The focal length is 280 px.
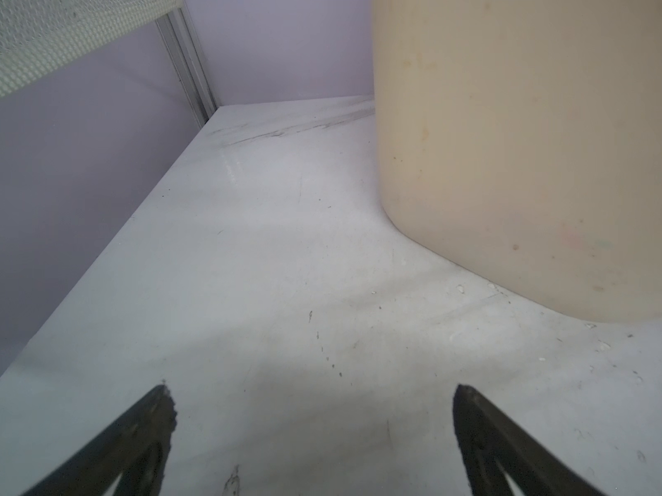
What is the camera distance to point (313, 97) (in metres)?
0.42

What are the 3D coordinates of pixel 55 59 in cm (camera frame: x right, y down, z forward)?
(-14.0, -9.0, 13.3)

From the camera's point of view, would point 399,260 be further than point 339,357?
Yes

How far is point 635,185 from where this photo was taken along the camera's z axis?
0.335 ft

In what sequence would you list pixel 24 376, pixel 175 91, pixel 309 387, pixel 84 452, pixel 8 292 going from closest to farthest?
pixel 84 452 < pixel 309 387 < pixel 24 376 < pixel 8 292 < pixel 175 91

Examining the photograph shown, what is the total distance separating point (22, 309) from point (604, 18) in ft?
1.19

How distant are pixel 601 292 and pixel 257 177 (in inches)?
10.69

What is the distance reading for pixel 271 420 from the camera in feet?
0.47

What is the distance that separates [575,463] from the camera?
0.404 ft

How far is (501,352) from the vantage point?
0.506ft

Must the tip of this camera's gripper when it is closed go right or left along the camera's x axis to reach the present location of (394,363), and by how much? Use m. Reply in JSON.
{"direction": "right", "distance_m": 0.041}

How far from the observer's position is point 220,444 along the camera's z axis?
0.14 metres

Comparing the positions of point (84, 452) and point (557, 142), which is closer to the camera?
point (84, 452)

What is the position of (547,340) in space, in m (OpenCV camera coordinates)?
(0.115, 0.046, 0.156)

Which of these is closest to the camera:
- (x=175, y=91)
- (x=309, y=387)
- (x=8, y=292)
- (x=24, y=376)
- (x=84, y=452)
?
(x=84, y=452)

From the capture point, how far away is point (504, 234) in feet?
0.49

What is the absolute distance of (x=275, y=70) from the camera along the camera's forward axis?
411 mm

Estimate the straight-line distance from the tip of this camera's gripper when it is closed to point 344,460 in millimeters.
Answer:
57

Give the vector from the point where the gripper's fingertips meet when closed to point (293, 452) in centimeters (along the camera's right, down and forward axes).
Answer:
(-1.2, 4.3, 4.1)

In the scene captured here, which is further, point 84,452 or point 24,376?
point 24,376

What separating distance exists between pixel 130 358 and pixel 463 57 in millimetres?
237

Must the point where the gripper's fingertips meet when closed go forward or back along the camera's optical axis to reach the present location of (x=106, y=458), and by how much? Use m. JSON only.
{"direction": "back", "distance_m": 0.032}

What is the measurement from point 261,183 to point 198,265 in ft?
0.34

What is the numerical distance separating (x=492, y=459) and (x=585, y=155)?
0.10 meters

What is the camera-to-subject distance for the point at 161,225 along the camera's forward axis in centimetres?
26.2

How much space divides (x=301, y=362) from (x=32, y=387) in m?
0.18

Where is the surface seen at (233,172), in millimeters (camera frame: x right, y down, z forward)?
(-109, -79, 304)
